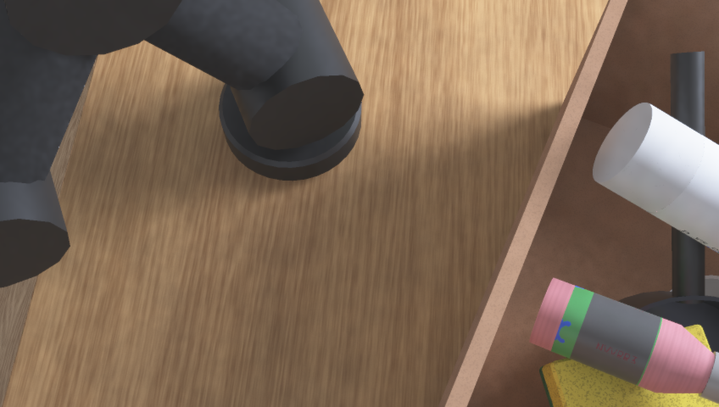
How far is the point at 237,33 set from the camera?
58.0cm

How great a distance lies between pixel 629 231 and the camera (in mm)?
735

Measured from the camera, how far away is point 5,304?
1.48 m

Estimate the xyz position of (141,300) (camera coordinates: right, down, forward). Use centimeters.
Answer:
(-19.4, 8.6, 70.9)

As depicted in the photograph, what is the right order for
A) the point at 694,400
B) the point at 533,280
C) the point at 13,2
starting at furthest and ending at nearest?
the point at 533,280 → the point at 694,400 → the point at 13,2

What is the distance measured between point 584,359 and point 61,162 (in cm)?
133.5

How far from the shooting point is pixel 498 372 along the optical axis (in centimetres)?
68.0

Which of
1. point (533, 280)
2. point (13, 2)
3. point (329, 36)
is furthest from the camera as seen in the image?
point (533, 280)

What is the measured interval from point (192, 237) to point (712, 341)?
45.3 centimetres

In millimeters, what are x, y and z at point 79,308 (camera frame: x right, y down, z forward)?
(-248, 93, 706)

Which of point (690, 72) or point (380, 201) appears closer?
point (690, 72)

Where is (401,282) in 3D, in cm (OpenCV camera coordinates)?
(3.8, 7.1, 71.7)

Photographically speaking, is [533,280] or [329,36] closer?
[329,36]

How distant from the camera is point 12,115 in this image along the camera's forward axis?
0.51m

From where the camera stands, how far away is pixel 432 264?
72.4cm

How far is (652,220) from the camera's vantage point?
0.74 m

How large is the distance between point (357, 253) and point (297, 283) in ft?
0.20

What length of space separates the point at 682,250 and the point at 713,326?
0.12 m

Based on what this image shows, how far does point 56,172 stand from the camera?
1.59 metres

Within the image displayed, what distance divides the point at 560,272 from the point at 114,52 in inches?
19.44

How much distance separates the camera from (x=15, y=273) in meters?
0.59

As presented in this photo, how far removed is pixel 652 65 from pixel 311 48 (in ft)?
0.95

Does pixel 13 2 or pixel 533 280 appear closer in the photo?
pixel 13 2
